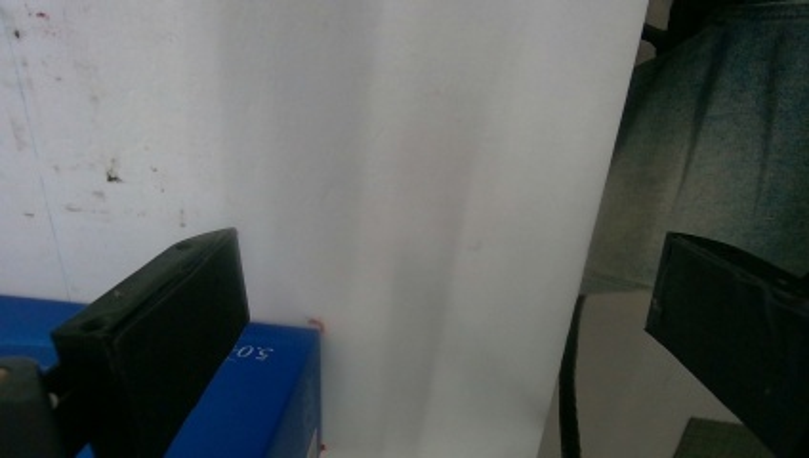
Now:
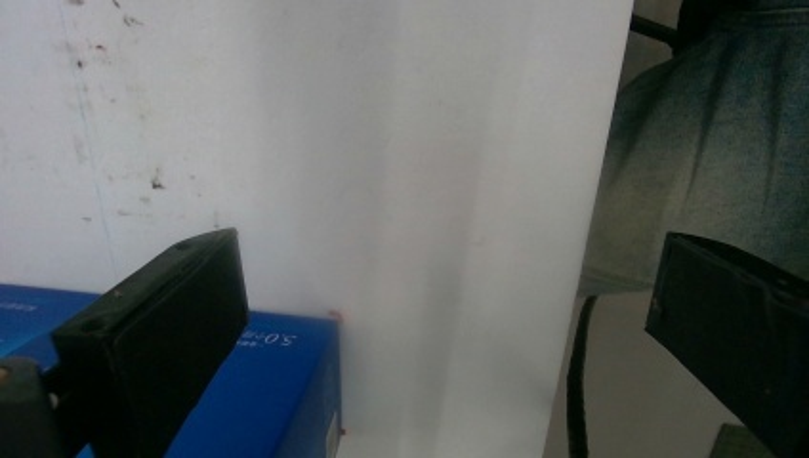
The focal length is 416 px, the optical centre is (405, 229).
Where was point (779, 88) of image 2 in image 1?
[773, 84]
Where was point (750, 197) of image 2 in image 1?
[742, 195]
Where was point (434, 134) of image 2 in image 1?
[427, 125]
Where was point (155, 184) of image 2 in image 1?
[110, 176]
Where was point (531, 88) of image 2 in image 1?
[534, 76]
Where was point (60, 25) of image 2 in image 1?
out of view
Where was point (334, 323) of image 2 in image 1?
[315, 332]
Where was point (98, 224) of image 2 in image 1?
[43, 221]
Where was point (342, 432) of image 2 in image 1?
[322, 447]
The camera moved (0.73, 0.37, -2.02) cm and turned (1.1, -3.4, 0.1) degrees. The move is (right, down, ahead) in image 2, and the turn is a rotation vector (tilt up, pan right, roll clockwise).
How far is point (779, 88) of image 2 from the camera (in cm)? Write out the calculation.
Match in image 1: (773, 84)
Lens distortion: small
Without the rotation = (773, 84) rotated by (-1.1, 3.4, -0.1) degrees = (816, 84)
Disparity in x = 816 − 779 = 37 px
Pixels from centre = 816 − 405 = 411 px
Depth = (focal length × move right − pixels from centre × move ahead) ÷ disparity = (416 × 0.73 − 411 × (-2.02)) ÷ 37 = (303.68 − (-830.22)) ÷ 37 = 1133.9 ÷ 37 = 30.6 cm
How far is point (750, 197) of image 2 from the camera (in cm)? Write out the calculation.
Match in image 1: (742, 195)
Lens distortion: small
Without the rotation = (742, 195) rotated by (-1.1, 3.4, -0.1) degrees = (784, 201)
Disparity in x = 784 − 750 = 34 px
Pixels from centre = 784 − 405 = 379 px
Depth = (focal length × move right − pixels from centre × move ahead) ÷ disparity = (416 × 0.73 − 379 × (-2.02)) ÷ 34 = (303.68 − (-765.58)) ÷ 34 = 1069.26 ÷ 34 = 31.4 cm
